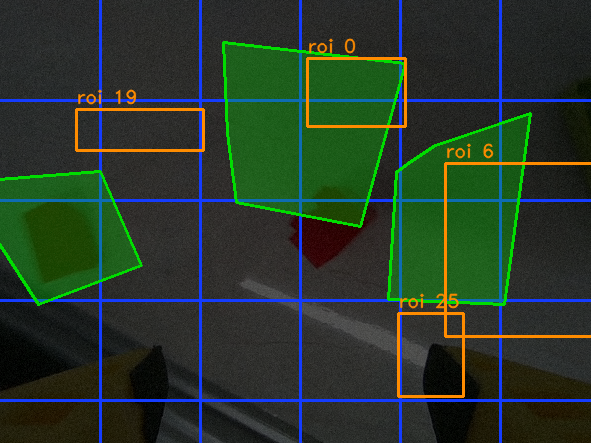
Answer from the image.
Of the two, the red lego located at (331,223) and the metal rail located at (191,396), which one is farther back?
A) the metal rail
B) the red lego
A
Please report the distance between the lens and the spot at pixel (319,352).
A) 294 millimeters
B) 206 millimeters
B
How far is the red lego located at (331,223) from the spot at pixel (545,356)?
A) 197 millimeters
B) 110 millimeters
B
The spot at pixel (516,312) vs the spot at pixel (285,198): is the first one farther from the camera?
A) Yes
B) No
B
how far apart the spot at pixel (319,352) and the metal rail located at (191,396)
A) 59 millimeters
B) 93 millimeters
B
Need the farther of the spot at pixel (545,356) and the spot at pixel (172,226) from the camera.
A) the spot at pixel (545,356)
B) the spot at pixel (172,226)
B
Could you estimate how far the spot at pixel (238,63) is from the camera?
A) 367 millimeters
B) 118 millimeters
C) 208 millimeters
C
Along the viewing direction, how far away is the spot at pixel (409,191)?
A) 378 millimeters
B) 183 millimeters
B
